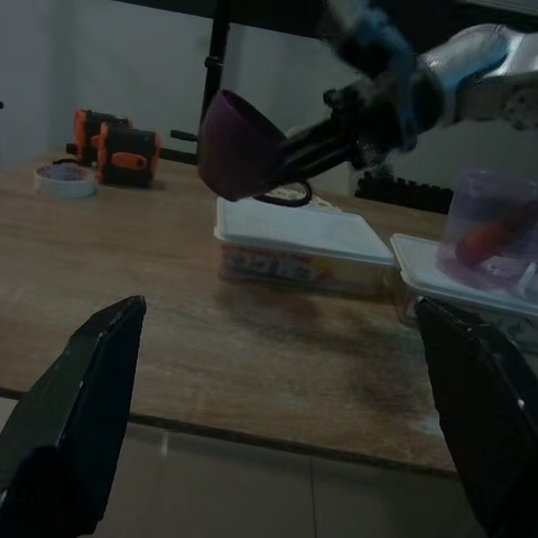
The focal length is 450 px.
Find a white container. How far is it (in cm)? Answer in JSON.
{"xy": [314, 247], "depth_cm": 46.2}
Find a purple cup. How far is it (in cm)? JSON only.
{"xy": [240, 142], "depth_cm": 35.7}
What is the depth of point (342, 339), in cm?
41.1
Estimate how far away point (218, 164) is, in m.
0.374
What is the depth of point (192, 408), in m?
0.301
